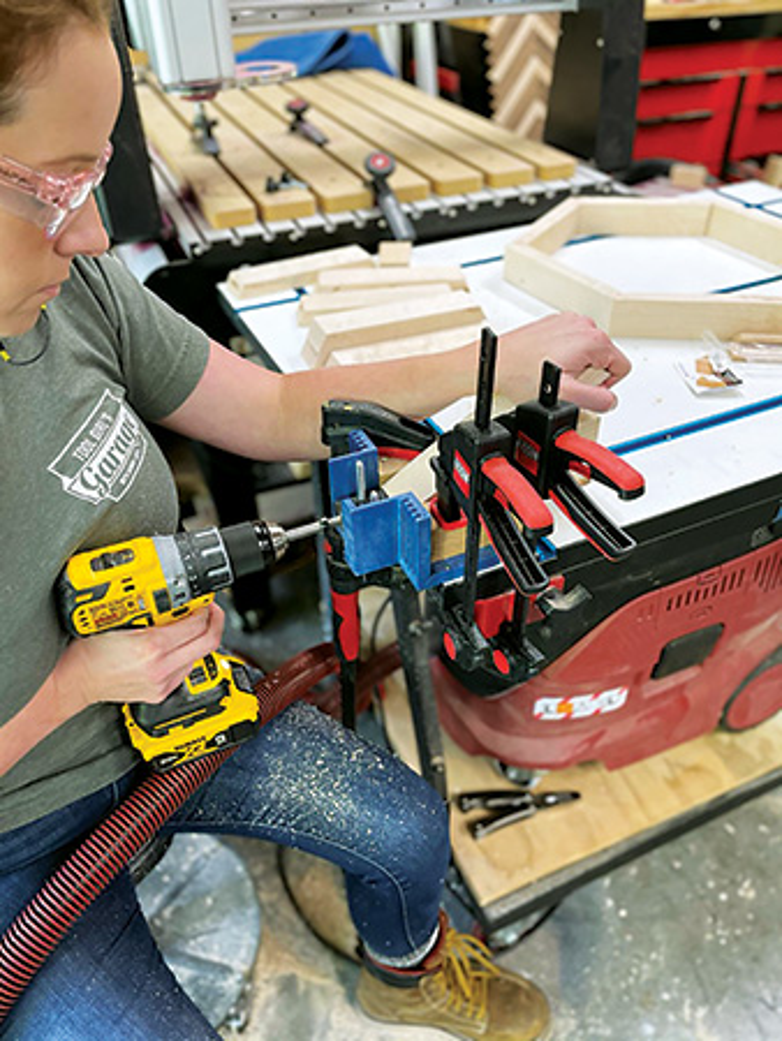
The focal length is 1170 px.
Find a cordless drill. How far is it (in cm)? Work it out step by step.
Location: (170, 600)
Endpoints: (172, 535), (183, 762)
Apparent span = √((183 − 172)² + (762 − 535)²) = 227 px
Real span ≈ 19.3 cm
Distance = focal length × real span / apparent span = 1170 × 19.3 / 227 = 99.5 cm
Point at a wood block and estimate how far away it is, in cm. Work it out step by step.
Location: (389, 325)
Endpoints: (308, 341), (477, 304)
Apparent span = √((477 − 308)² + (341 − 304)²) = 173 px
Real span ≈ 18.7 cm
Distance = focal length × real span / apparent span = 1170 × 18.7 / 173 = 126.5 cm
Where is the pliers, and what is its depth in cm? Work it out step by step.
Location: (507, 806)
Endpoints: (461, 810), (579, 794)
Apparent span = √((579 − 461)² + (810 − 794)²) = 119 px
Real span ≈ 14.7 cm
Distance = focal length × real span / apparent span = 1170 × 14.7 / 119 = 144.5 cm
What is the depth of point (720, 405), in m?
1.160
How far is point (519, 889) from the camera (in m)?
1.370
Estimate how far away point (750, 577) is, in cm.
125.8
